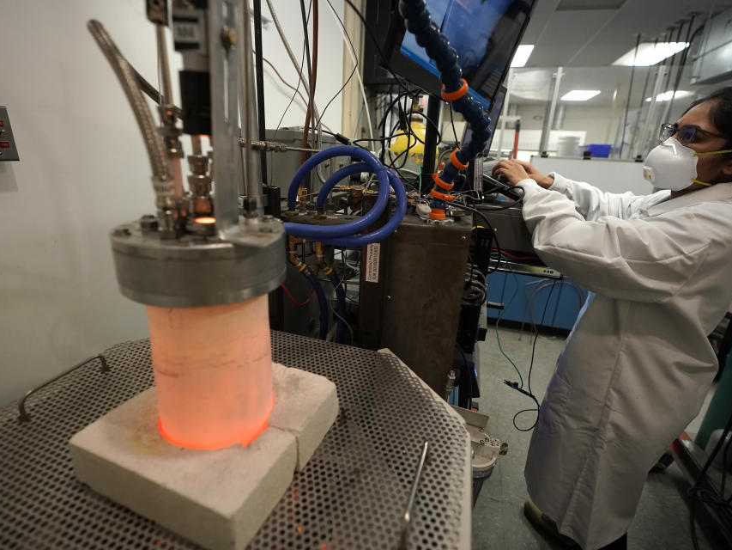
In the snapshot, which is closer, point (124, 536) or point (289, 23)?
point (124, 536)

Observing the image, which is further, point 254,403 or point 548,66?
point 548,66

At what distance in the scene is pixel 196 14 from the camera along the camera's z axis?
305 mm

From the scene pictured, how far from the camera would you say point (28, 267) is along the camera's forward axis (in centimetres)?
87

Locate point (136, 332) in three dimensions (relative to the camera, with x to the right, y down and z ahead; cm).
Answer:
(-83, 20, 123)

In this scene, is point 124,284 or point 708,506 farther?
point 708,506

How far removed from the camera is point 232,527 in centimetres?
33

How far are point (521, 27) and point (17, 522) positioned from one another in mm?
1767

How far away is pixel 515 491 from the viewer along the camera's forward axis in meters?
1.43

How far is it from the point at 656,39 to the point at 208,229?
549 centimetres

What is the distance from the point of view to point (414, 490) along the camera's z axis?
400 millimetres

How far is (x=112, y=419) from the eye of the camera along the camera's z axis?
440mm

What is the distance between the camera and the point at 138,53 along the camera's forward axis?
3.48ft

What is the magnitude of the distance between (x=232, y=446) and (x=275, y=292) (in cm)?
52

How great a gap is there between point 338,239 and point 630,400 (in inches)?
37.0

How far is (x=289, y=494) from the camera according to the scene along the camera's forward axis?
0.42 metres

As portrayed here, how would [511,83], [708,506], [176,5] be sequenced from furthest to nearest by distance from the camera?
[511,83] > [708,506] > [176,5]

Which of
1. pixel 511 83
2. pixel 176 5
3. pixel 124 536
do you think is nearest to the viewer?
pixel 176 5

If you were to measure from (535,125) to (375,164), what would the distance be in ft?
32.9

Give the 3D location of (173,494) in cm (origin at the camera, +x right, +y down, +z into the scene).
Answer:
(-20, 22, 35)

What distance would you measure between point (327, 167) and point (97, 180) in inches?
30.1

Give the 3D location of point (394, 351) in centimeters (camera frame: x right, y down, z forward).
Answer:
(7, 18, 82)

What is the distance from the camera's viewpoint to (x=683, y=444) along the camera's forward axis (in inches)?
62.7
